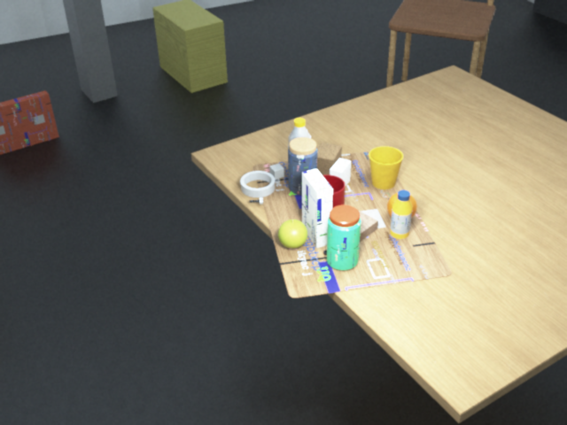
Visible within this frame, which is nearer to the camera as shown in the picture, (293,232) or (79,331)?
(293,232)

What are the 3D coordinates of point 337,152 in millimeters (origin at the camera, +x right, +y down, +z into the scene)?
(149, -164, 1917)

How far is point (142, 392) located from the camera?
2.124 meters

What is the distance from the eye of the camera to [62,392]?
212.8 cm

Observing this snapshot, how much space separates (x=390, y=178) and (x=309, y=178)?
315 mm

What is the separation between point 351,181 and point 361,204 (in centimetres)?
10.9

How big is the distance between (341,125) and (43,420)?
1.255 meters

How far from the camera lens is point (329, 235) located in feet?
5.260

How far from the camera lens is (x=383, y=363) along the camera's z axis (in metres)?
2.201

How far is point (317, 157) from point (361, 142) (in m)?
0.254

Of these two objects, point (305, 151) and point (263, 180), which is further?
point (263, 180)

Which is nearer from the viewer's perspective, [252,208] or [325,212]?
[325,212]

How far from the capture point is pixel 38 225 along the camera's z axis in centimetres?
279.6

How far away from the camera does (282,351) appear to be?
7.366 feet

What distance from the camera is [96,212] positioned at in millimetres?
2861

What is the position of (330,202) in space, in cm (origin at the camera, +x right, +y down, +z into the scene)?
(11.1, -2.4, 164.3)

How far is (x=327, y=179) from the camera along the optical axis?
1827 millimetres

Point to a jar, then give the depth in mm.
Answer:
[300, 161], 1818 mm
